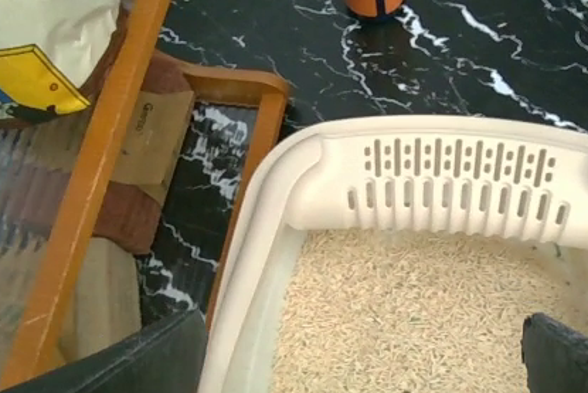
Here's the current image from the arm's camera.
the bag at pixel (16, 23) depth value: 26.1 cm.
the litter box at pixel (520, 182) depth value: 34.6 cm.
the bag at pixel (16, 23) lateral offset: Left by 16.6 cm.
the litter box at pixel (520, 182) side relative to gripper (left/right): Right.
